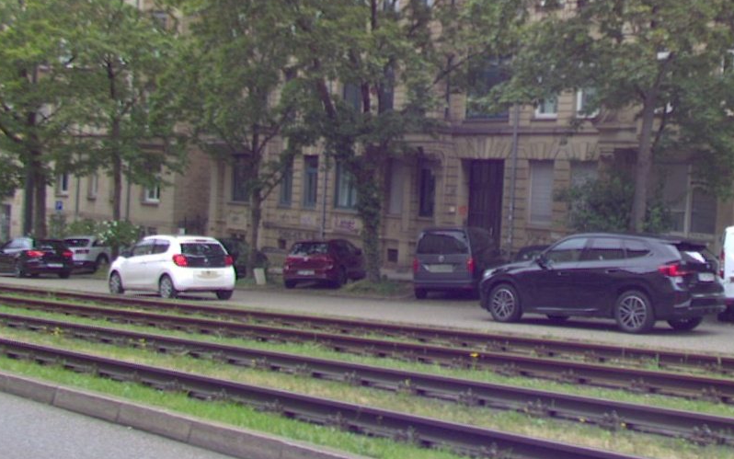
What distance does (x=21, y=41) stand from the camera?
34072mm

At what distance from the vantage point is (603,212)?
763 inches

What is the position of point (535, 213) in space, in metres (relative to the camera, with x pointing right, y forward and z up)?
(5.31, 28.36, 0.46)

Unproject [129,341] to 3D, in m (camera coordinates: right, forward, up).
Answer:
(-2.87, 11.72, -1.33)

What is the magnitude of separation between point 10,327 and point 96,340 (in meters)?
2.25

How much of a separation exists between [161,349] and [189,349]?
308mm

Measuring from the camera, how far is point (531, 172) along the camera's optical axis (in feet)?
93.4

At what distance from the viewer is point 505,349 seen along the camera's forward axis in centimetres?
1112

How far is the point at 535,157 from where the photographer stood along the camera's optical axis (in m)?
28.3

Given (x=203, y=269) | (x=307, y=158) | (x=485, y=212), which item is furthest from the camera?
(x=307, y=158)

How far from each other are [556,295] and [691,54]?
7020 millimetres

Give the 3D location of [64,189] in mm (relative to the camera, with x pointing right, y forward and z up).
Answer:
(-16352, 52666, 2131)

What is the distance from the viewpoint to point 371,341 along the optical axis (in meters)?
11.1

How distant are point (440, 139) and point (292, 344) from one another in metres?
19.9

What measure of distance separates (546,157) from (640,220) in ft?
32.1

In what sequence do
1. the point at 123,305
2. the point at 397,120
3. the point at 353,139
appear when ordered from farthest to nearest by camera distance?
the point at 397,120 → the point at 353,139 → the point at 123,305

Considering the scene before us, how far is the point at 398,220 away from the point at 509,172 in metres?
5.35

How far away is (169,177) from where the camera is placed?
36.3 meters

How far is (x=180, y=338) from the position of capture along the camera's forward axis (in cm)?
1127

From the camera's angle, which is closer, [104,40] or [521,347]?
[521,347]

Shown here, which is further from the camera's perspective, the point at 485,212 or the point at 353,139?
the point at 485,212

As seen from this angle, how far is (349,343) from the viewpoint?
11.7 meters

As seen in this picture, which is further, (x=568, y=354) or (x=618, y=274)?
(x=618, y=274)
